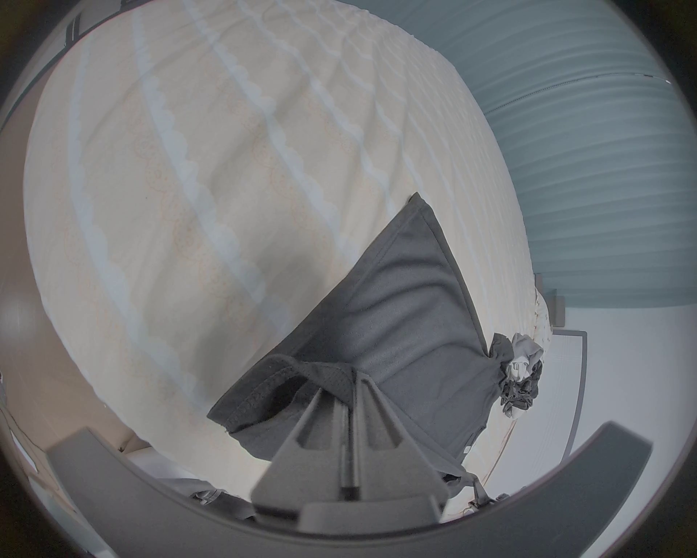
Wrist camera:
Of the spot at pixel (x=429, y=420) and the spot at pixel (x=225, y=311), the one with the larger depth is the spot at pixel (x=429, y=420).
The distance from the spot at pixel (x=426, y=397) to the spot at pixel (x=322, y=190) is 10.5 inches.
The spot at pixel (x=322, y=190) sits 5.8 inches from the camera.
Looking at the spot at pixel (x=363, y=316) and the spot at pixel (x=426, y=397), the camera sits closer to the spot at pixel (x=363, y=316).
